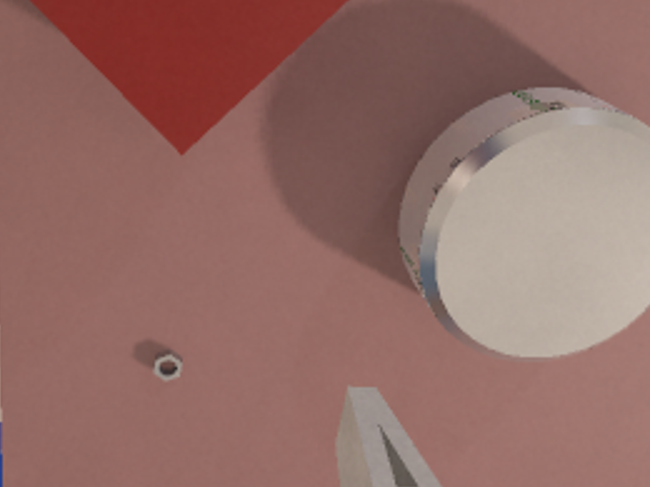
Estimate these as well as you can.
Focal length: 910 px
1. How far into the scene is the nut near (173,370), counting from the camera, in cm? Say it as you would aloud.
Thirty-two centimetres.
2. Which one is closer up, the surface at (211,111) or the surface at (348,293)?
The surface at (211,111).
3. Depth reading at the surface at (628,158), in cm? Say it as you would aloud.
Twenty-nine centimetres.
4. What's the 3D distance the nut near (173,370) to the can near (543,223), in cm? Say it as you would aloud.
Thirteen centimetres.
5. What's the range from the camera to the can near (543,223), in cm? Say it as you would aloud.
Twenty-nine centimetres.
